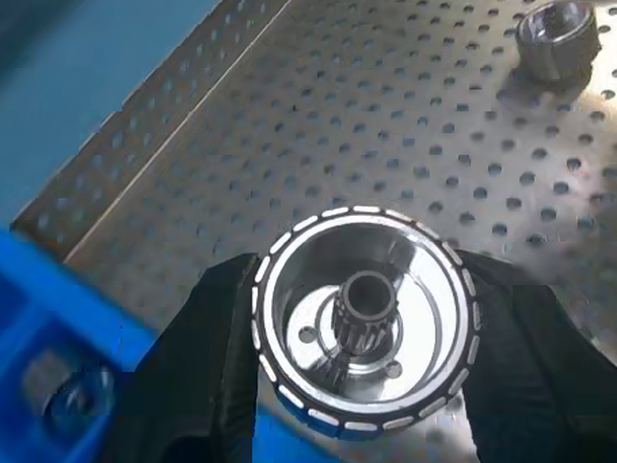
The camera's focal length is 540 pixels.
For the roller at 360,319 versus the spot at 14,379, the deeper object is the spot at 14,379.
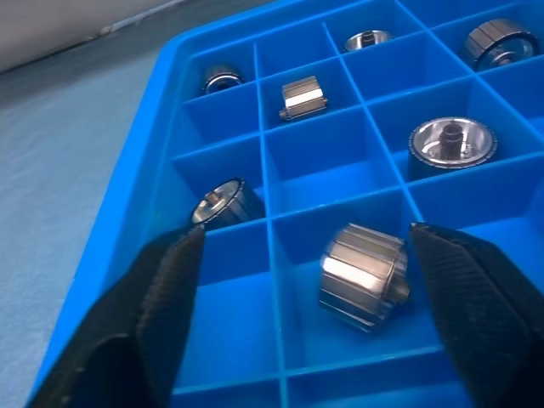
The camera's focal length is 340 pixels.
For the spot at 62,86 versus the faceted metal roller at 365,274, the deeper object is the spot at 62,86.
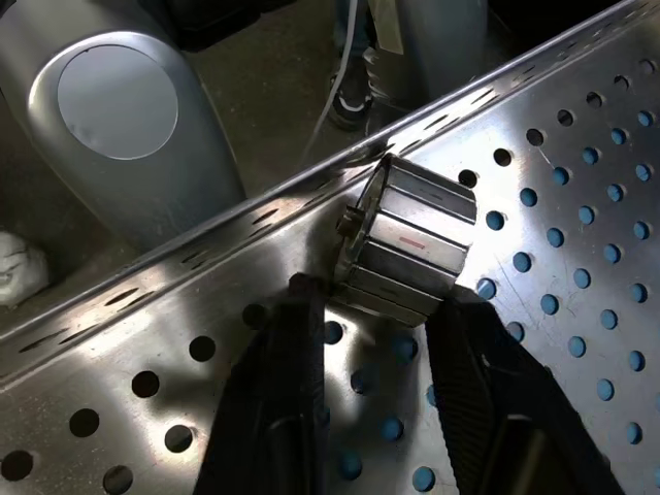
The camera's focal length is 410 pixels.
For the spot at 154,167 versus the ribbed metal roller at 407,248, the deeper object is the spot at 154,167.
